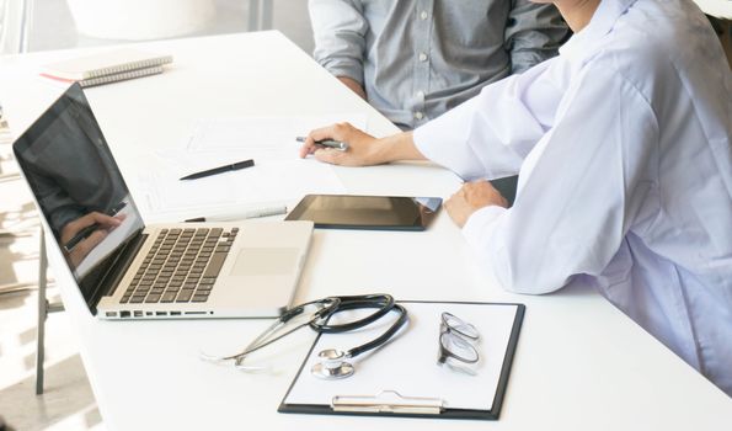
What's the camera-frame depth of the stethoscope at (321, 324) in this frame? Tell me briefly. The stethoscope at (321, 324) is at a depth of 1.72 m.
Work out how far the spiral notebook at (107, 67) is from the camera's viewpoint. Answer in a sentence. The estimated depth of the spiral notebook at (107, 67) from the camera is 2.75 m.
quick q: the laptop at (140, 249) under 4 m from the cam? Yes
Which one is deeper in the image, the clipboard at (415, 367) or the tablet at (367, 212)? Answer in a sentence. Between the tablet at (367, 212) and the clipboard at (415, 367), the more distant from the lens is the tablet.
